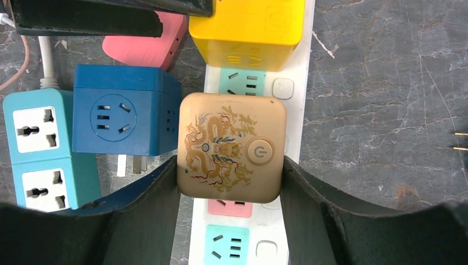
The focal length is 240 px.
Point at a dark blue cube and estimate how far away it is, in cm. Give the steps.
Position in the image: (124, 116)
Endpoints: (124, 154), (128, 66)
Apparent size = √((128 − 124)² + (154 − 66)²) = 88 px
True size ≈ 5.7 cm
Depth = focal length × true size / apparent size = 240 × 5.7 / 88 = 15.5 cm
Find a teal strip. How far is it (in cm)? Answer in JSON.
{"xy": [41, 149], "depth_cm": 18.6}
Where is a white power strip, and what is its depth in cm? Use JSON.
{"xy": [294, 127], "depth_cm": 18.3}
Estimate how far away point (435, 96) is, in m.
0.207
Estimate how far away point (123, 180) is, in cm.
21.3
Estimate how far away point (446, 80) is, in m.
0.206
